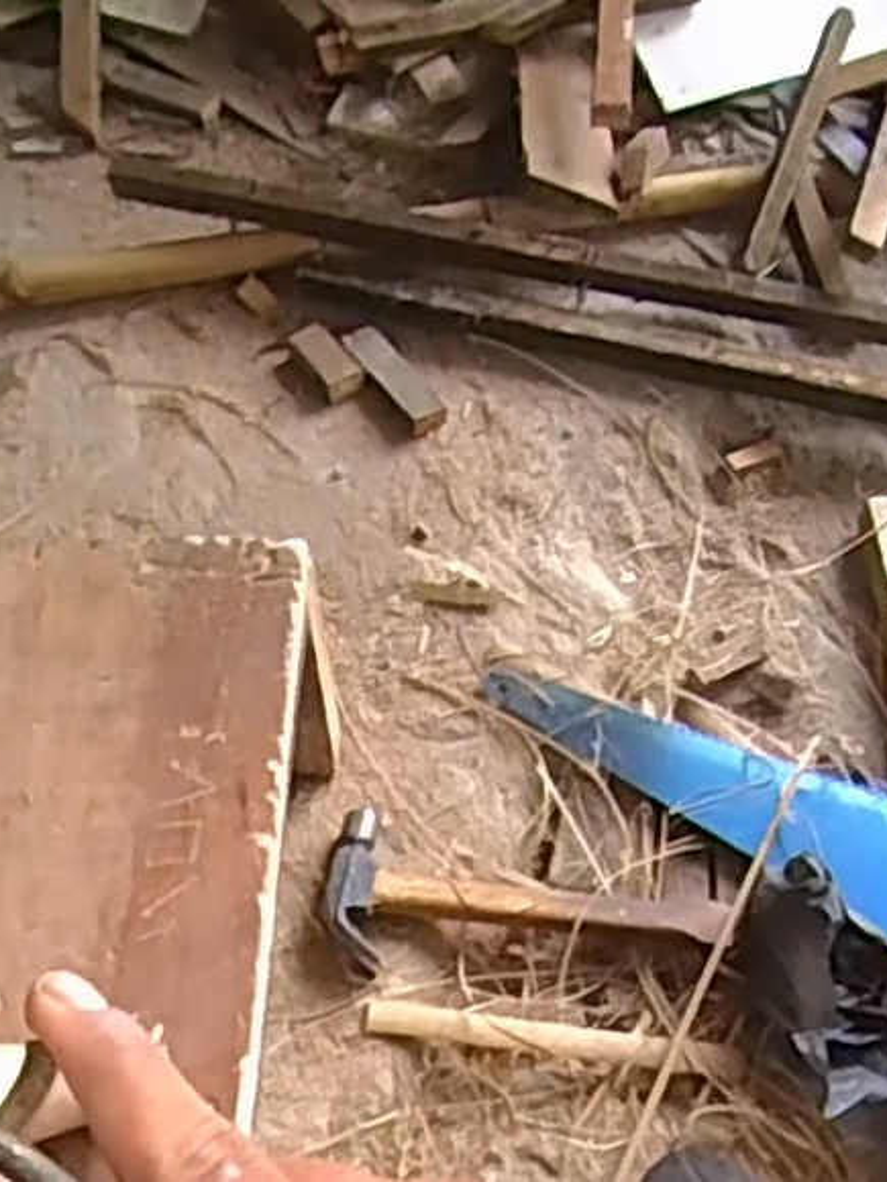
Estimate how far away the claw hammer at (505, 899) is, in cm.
76.6
